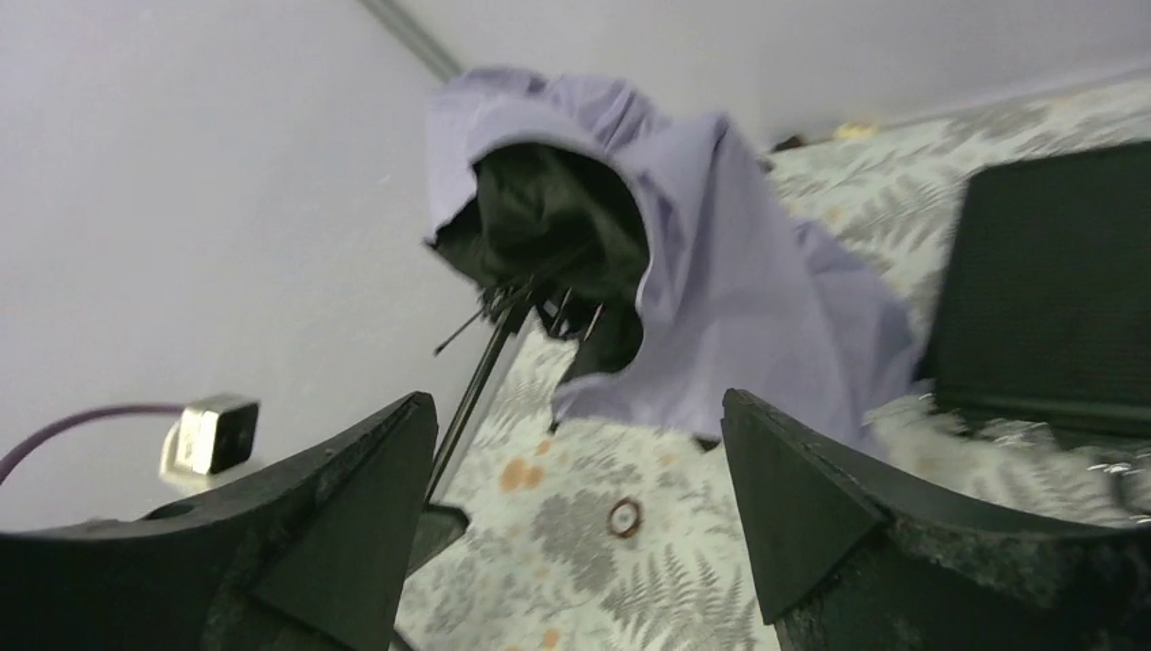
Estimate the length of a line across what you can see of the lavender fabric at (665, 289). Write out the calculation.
Actual span ~ 12.1 cm
Edge pixels: (650, 424), (686, 120)
Apparent span = sqrt((686 - 650)**2 + (424 - 120)**2) = 306 px
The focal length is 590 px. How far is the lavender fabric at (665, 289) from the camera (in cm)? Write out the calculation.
Depth = focal length * actual span / apparent span = 590 * 12.1 / 306 = 23.3 cm
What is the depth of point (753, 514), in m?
0.125
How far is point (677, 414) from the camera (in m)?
0.240
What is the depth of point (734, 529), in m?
0.493
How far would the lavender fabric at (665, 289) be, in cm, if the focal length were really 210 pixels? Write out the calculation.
Depth = focal length * actual span / apparent span = 210 * 12.1 / 306 = 8.3 cm
